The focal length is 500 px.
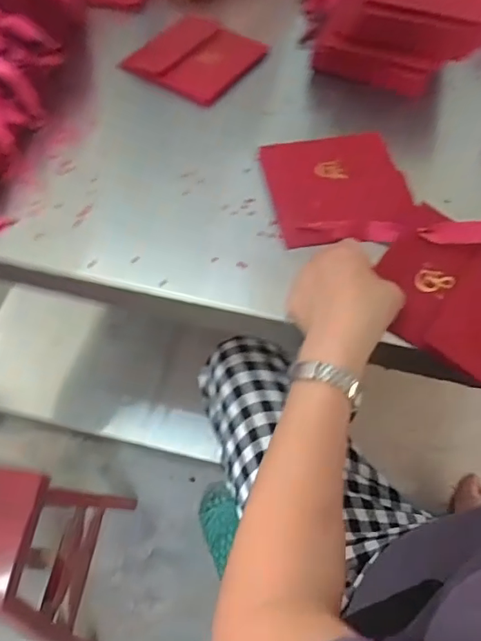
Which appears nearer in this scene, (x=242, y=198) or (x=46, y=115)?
(x=242, y=198)

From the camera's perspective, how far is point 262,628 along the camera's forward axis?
0.846 feet

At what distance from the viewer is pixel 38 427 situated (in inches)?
45.60

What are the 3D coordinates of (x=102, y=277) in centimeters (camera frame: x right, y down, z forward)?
(-12.8, -4.0, 46.4)

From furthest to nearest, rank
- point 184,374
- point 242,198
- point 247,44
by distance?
1. point 184,374
2. point 247,44
3. point 242,198

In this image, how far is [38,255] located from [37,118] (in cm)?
19.2

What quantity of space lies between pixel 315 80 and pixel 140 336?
0.588 metres

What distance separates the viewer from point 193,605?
3.380 feet

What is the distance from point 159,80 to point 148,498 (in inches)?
33.74

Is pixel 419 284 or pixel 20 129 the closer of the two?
pixel 419 284

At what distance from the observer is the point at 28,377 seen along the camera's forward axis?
1019mm

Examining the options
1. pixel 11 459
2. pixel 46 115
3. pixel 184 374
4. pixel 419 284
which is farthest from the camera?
pixel 11 459

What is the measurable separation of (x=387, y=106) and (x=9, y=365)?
0.839 m

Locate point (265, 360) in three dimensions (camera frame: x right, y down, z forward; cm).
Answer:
(2.9, 4.6, 58.5)

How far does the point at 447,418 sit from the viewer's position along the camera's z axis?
103.3 cm

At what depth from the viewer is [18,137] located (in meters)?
0.537

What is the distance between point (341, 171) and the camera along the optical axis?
53.1 cm

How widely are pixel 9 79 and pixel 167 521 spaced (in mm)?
912

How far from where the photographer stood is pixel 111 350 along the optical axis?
101.7 cm

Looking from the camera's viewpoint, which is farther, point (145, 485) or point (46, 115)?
point (145, 485)

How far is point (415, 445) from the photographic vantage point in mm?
1031

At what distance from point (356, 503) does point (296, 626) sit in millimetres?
287

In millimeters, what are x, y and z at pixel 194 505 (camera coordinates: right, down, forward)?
(-104, 419, 1133)
